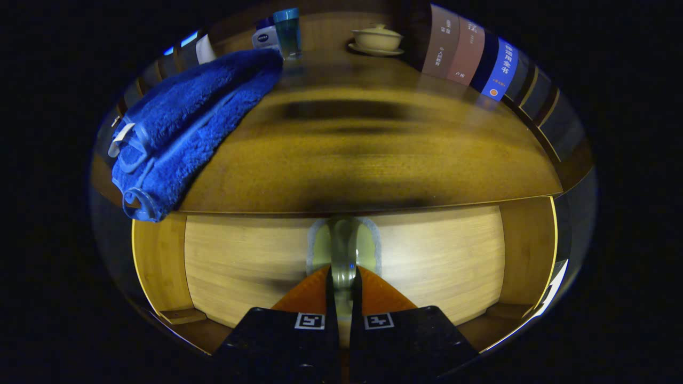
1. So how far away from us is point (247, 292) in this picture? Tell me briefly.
Roughly 15.7 centimetres.
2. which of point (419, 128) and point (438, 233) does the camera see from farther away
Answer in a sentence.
Point (438, 233) is further.
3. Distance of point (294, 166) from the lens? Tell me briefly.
Approximately 8.2 centimetres.
